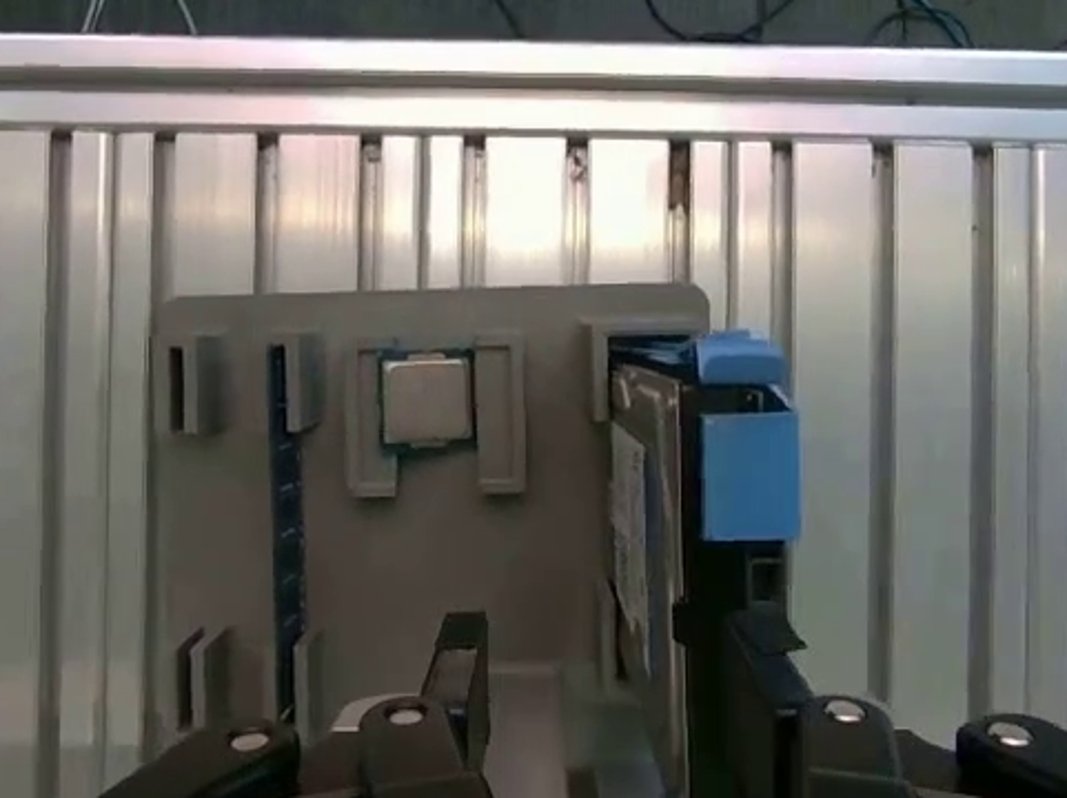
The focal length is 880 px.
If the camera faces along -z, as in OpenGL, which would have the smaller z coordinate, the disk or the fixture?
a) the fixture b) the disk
a
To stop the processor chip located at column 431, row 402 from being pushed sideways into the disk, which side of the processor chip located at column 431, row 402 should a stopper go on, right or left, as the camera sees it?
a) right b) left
a
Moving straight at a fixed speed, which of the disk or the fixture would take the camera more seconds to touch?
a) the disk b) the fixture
b
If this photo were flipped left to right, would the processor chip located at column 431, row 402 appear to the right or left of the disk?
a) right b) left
a
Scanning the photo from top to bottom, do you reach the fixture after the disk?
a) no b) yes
a
